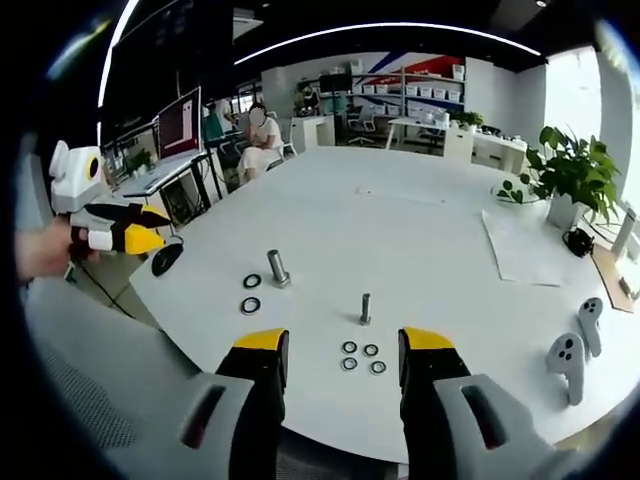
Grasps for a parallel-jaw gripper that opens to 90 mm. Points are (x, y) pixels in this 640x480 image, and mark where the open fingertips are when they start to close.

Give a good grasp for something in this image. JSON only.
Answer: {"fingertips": [[266, 272], [289, 264]]}

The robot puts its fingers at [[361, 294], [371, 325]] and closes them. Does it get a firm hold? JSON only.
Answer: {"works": true}

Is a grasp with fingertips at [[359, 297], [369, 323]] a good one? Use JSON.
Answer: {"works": true}

